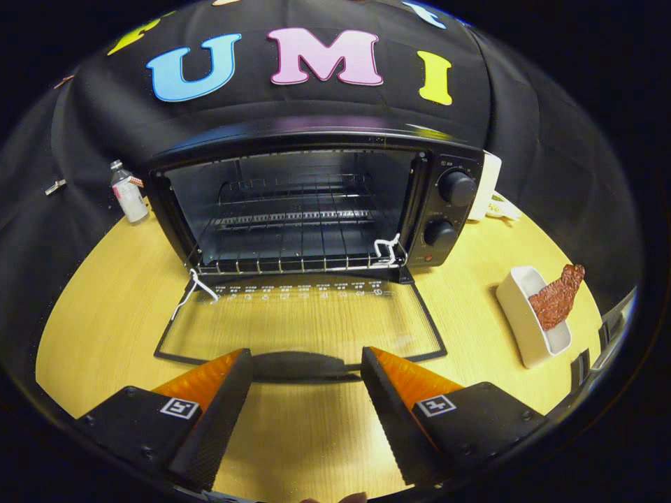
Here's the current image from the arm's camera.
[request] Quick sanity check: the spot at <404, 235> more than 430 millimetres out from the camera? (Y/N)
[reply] N
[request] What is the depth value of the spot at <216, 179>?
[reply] Looking through the camera, the spot at <216, 179> is about 298 millimetres away.
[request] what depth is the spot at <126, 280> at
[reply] The depth of the spot at <126, 280> is 265 millimetres.
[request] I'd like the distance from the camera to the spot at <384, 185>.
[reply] The z-distance from the camera to the spot at <384, 185> is 288 millimetres.
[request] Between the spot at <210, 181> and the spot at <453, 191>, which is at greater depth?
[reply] Between the spot at <210, 181> and the spot at <453, 191>, the more distant from the lens is the spot at <210, 181>.
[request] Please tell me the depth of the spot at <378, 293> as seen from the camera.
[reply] The spot at <378, 293> has a depth from the camera of 262 millimetres.
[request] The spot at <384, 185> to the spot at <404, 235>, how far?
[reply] distance from the spot at <384, 185> to the spot at <404, 235> is roughly 89 millimetres
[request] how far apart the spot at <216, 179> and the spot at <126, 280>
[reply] The vector from the spot at <216, 179> to the spot at <126, 280> has a length of 256 millimetres.
